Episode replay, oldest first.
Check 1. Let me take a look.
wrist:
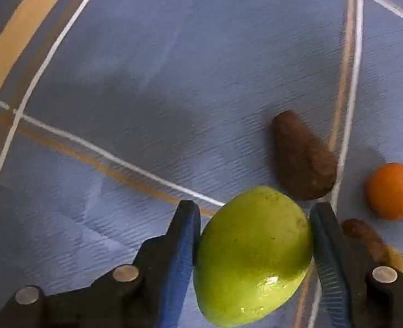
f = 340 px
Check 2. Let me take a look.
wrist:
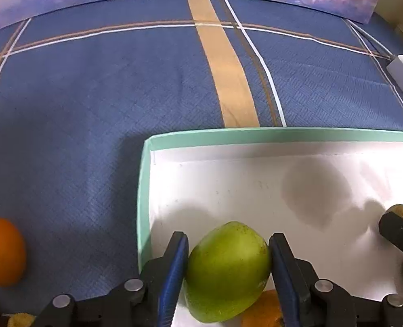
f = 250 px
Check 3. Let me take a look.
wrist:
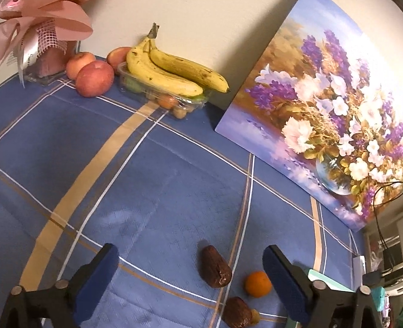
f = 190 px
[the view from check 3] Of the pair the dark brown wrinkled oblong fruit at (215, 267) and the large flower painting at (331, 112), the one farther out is the large flower painting.
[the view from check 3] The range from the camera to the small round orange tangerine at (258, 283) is 19.7 cm.
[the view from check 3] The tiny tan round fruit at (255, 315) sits 17.5 cm from the camera.
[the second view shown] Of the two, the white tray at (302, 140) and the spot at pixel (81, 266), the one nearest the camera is the spot at pixel (81, 266).
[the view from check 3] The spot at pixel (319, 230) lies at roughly 35.0 cm from the camera.
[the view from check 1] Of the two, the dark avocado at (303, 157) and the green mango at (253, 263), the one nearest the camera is the green mango.
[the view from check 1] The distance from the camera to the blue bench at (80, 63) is 19.3 cm.
